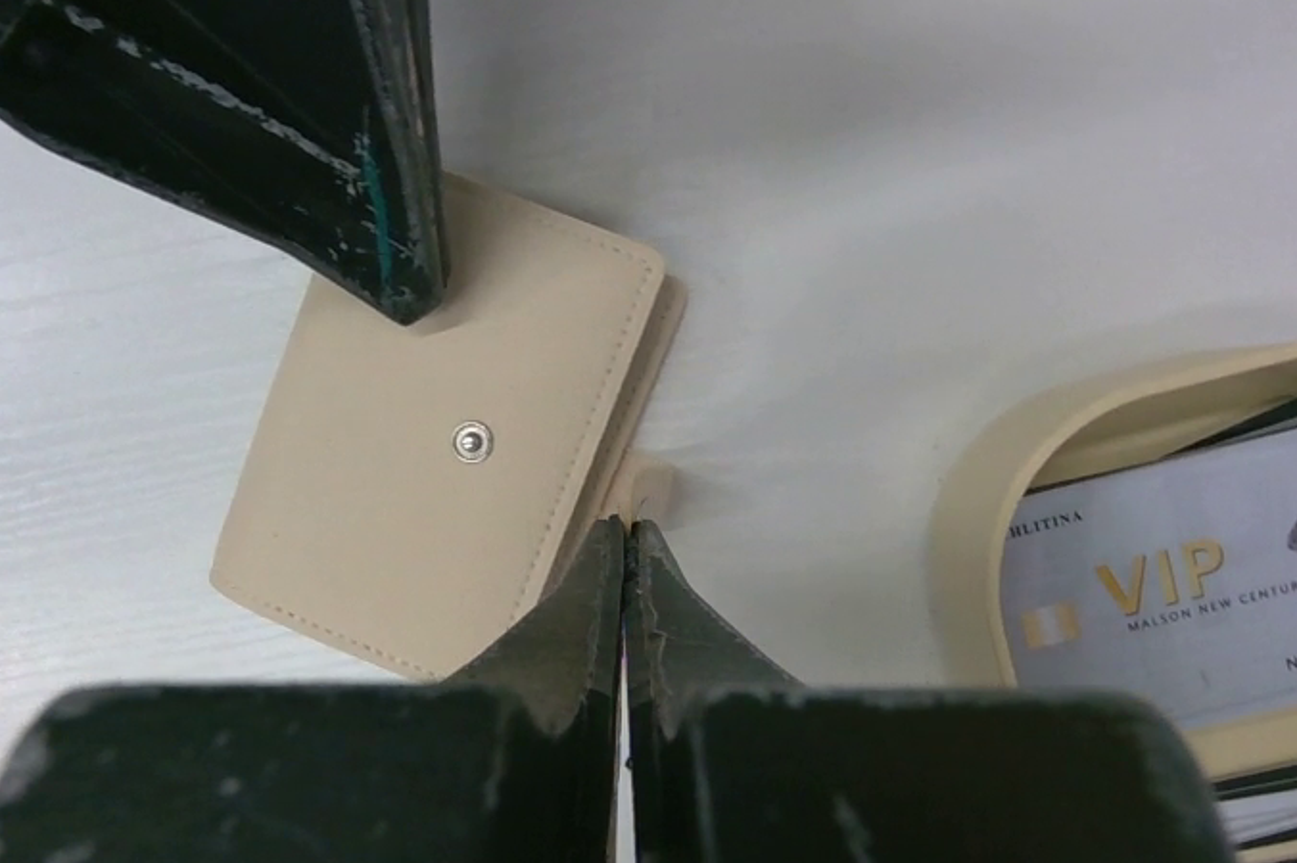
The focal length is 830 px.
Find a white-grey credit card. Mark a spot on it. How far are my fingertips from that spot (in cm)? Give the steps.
Where the fingertips would meet: at (623, 535), depth ≈ 15.0 cm
White-grey credit card: at (1203, 587), depth ≈ 17.4 cm
Ahead = object depth − fingertip depth = 17.4 − 15.0 = 2.4 cm
Right of the fingertips ≈ 12.2 cm
Down from the fingertips ≈ 1.4 cm
Distance = √(ahead² + right² + down²) = √(2.4² + 12.2² + 1.4²) = 12.5 cm
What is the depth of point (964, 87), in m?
0.184
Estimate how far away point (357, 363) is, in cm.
18.2
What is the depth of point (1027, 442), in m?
0.157
